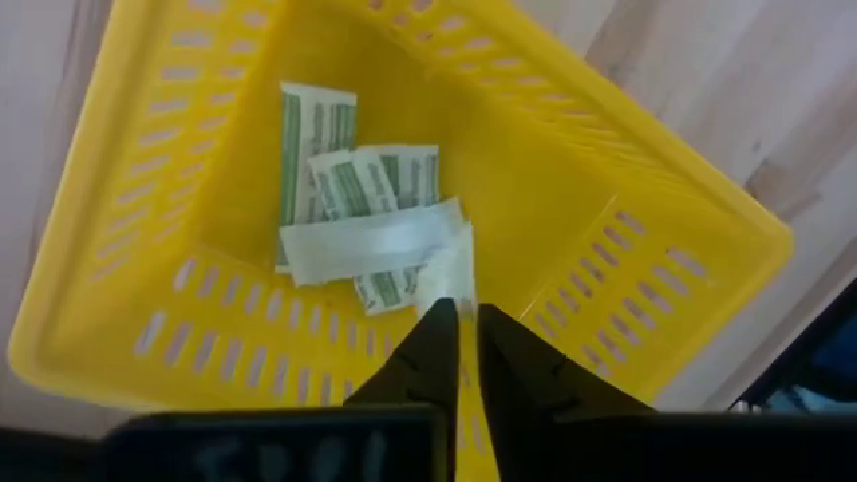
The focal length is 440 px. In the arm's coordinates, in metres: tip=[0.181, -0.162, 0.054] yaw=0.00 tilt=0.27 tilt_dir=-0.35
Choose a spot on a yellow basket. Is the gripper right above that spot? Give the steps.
Yellow basket: at (502, 181)
Spot straight below the gripper: (434, 256)
Gap right in the picture ~ 0.025 m
Gap up in the picture ~ 0.021 m
Picture right, in the arm's axes = (cos(yaw), sin(yaw)) = (cos(0.00), sin(0.00)) = (1.000, 0.000)
Picture up, in the arm's axes = (-sin(yaw), cos(yaw)) = (0.000, 1.000)
Move = gap right * picture right + gap up * picture up = 0.025 * (1.000, 0.000) + 0.021 * (0.000, 1.000) = (0.025, 0.021) m
New position = tip + move = (0.181, -0.162) + (0.025, 0.021) = (0.206, -0.141) m
Length of the move = sqrt(0.025**2 + 0.021**2) = 0.033 m
Lined up (within 0.02 m)? 0.033 >= 0.02, so no
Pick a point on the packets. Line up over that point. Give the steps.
Packets: at (351, 189)
Spot straight below the gripper: (434, 256)
Gap right in the picture ~ -0.025 m
Gap up in the picture ~ 0.023 m
Picture right, in the arm's axes = (cos(yaw), sin(yaw)) = (cos(0.00), sin(0.00)) = (1.000, 0.000)
Picture up, in the arm's axes = (-sin(yaw), cos(yaw)) = (0.000, 1.000)
Move = gap right * picture right + gap up * picture up = -0.025 * (1.000, 0.000) + 0.023 * (0.000, 1.000) = (-0.025, 0.023) m
New position = tip + move = (0.181, -0.162) + (-0.025, 0.023) = (0.156, -0.139) m
Length of the move = sqrt((-0.025)**2 + 0.023**2) = 0.034 m
Lined up already (within 0.02 m)? 0.034 >= 0.02, so no
